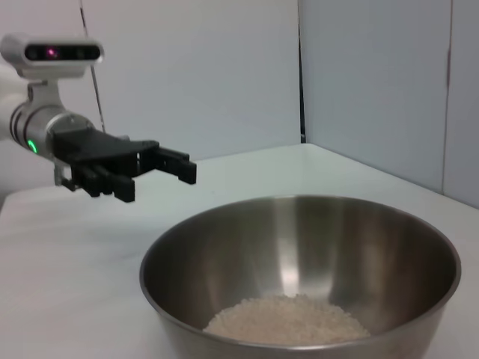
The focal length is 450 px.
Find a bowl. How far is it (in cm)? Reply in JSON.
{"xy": [299, 232], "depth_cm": 43.2}
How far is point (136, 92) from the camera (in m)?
0.846
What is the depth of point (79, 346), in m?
0.387
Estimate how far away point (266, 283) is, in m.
0.419
